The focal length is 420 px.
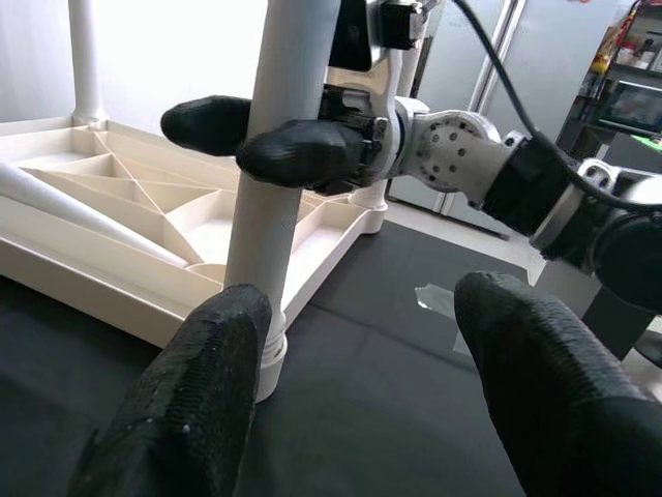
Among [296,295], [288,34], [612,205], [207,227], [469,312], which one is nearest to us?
[469,312]

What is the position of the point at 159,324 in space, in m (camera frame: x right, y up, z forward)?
(-0.114, -0.051, 0.275)

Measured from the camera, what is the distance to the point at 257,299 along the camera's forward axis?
0.307 feet

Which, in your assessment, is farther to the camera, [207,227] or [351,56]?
[207,227]

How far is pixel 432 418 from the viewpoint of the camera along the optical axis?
31.8cm

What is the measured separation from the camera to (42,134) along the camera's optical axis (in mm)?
503

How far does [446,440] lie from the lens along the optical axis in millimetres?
301

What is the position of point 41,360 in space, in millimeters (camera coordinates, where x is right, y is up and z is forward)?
(-191, -75, 275)

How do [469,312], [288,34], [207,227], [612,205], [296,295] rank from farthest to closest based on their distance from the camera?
[207,227]
[296,295]
[612,205]
[288,34]
[469,312]

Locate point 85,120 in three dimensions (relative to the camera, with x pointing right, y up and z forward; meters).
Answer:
(-0.326, 0.165, 0.549)

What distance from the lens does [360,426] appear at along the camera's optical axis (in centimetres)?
29.8

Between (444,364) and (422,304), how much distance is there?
0.093m

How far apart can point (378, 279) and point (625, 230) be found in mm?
277

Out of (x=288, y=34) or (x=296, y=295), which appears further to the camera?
(x=296, y=295)

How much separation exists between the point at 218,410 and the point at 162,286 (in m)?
0.257

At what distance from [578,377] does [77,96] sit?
2.119 ft

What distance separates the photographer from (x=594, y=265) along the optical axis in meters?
0.268

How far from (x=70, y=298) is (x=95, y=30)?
39.7 centimetres

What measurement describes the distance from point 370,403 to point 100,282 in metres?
0.209

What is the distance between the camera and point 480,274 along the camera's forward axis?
9.9cm

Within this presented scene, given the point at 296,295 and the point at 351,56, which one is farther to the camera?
the point at 296,295

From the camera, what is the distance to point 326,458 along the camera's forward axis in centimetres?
26.9

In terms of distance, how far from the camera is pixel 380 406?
1.047 feet
